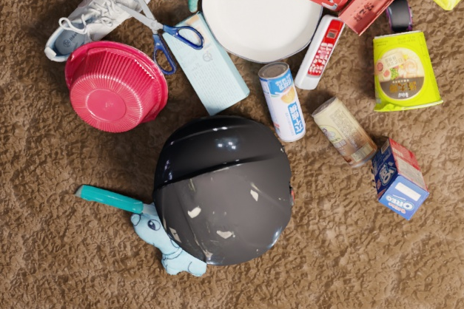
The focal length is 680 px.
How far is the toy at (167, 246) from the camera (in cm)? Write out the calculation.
Opposite edges: (143, 205), (204, 273)
Actual size: about 17.1 cm
Size in pixels = sqrt((204 - 143)^2 + (273 - 205)^2) = 91 px
Distance from the camera = focal length * actual size / size in pixels = 680 * 17.1 / 91 = 127.8 cm
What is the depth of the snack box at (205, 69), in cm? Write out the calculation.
Opposite edges: (180, 22), (231, 106)
Actual size: about 17.5 cm
Size in pixels = sqrt((231 - 180)^2 + (106 - 22)^2) = 98 px
Distance from the camera = focal length * actual size / size in pixels = 680 * 17.5 / 98 = 121.4 cm
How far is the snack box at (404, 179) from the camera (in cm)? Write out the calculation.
Opposite edges: (372, 159), (426, 198)
Actual size: about 10.8 cm
Size in pixels = sqrt((426 - 372)^2 + (198 - 159)^2) = 67 px
Distance from the camera = focal length * actual size / size in pixels = 680 * 10.8 / 67 = 109.6 cm
